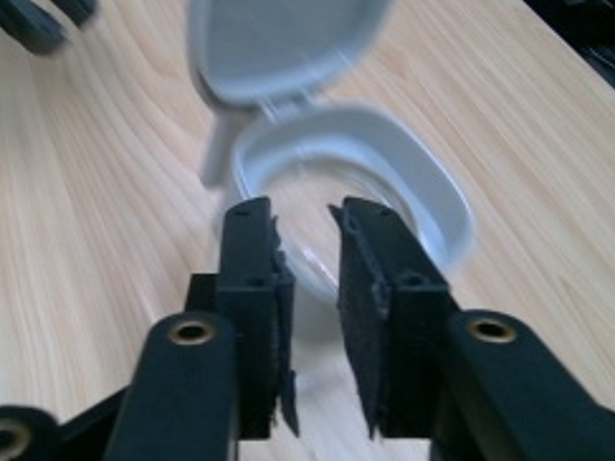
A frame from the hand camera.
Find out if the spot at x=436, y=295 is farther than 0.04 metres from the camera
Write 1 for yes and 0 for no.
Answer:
1
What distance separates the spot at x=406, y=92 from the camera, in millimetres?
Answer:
Roughly 387 millimetres.
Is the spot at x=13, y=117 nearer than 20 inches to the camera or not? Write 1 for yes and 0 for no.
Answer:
1
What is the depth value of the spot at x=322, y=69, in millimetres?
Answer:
Estimated at 202 millimetres.
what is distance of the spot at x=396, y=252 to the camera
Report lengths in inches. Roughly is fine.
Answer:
Estimated at 3 inches.
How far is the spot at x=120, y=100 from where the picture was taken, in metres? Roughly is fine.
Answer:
The depth is 0.31 metres.
